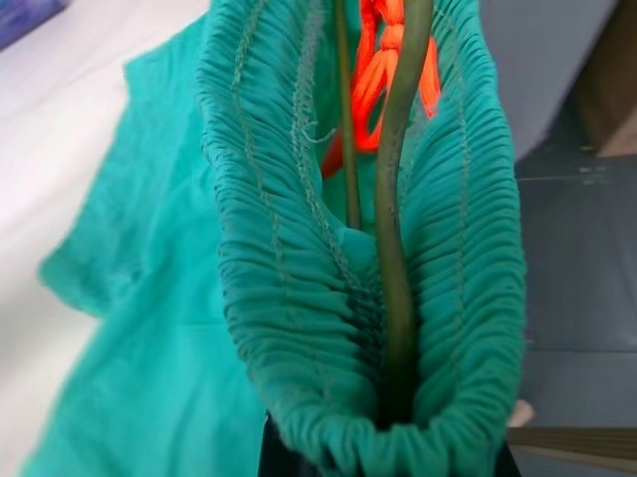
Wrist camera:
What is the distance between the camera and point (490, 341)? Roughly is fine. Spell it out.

seven centimetres

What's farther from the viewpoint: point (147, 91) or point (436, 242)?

point (147, 91)

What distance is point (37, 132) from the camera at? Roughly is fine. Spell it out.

thirty-eight centimetres

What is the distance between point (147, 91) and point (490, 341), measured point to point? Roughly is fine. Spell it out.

thirty-six centimetres

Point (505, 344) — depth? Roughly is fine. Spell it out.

seven centimetres

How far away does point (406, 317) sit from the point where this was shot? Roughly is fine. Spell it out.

eight centimetres

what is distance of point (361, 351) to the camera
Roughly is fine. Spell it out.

eight centimetres

